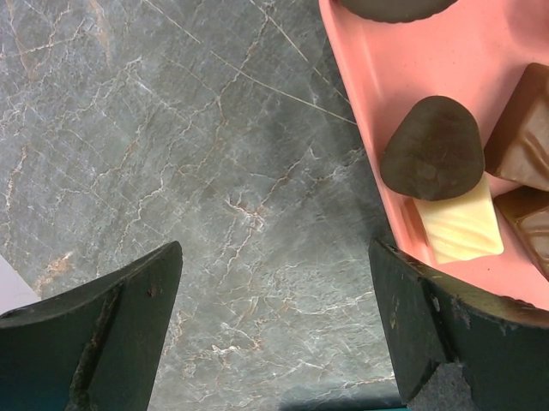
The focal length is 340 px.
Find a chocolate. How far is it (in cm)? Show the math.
Position in the image: (431, 162)
Opposite edges: (415, 197), (461, 106)
Apparent span = √((461 − 415)² + (197 − 106)²) = 102 px
Physical span ≈ 3.3 cm
Distance = focal length × physical span ÷ apparent span = 340 × 3.3 ÷ 102 = 11.0 cm
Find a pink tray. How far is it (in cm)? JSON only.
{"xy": [467, 55], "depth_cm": 10.9}
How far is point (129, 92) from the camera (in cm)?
15.1
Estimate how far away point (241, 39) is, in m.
0.127
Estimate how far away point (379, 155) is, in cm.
12.9
